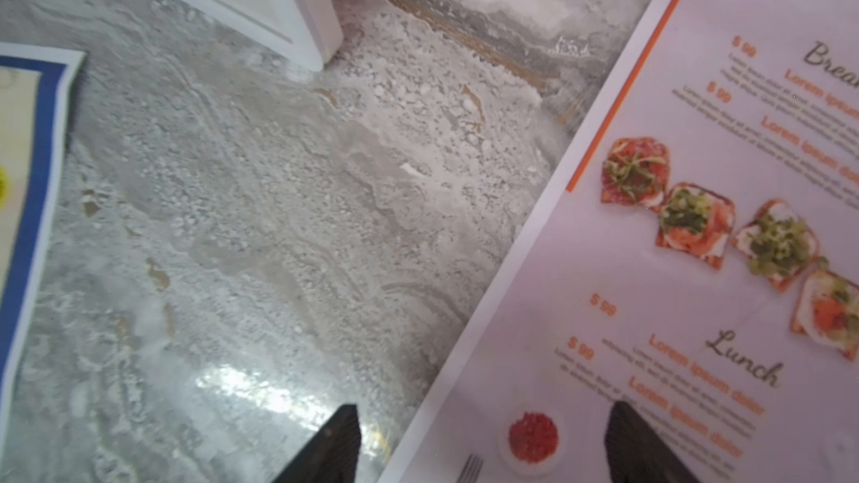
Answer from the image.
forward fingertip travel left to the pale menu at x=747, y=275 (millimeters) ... 39
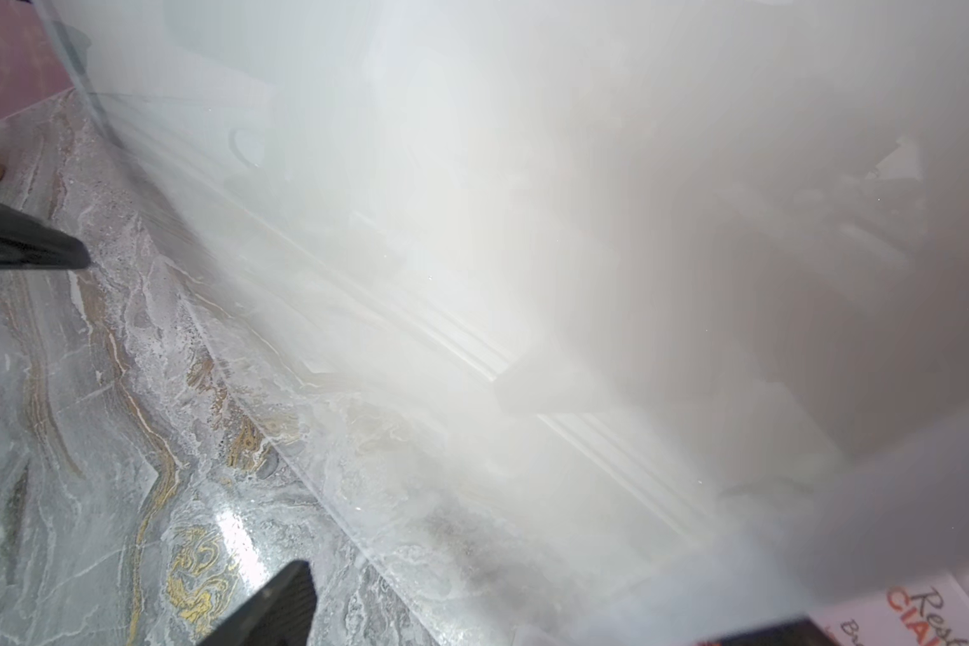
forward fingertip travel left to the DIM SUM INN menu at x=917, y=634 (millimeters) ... 79
